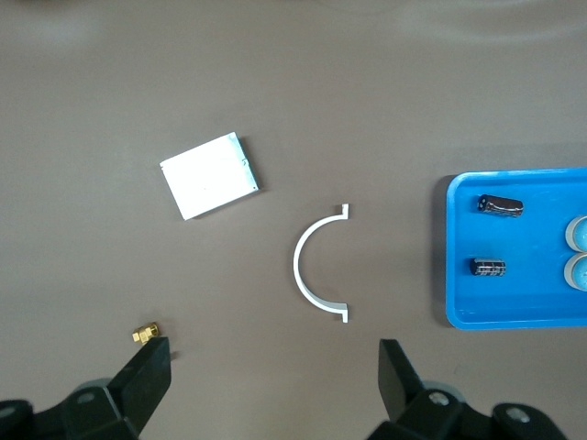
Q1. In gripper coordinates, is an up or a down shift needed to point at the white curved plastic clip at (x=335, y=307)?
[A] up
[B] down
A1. B

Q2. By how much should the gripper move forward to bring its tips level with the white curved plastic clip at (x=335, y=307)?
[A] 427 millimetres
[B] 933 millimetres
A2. A

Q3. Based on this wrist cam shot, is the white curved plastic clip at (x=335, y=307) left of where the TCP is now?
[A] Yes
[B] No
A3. B

